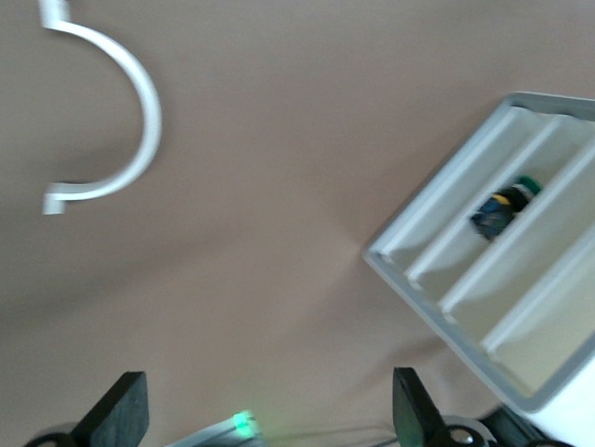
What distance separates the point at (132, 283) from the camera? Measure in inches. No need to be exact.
19 in
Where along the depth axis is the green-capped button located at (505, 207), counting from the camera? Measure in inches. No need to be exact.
18 in
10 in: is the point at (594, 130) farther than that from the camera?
Yes
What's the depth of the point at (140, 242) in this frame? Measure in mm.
463 mm
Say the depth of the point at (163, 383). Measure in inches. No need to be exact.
22 in
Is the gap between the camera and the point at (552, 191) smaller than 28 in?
Yes
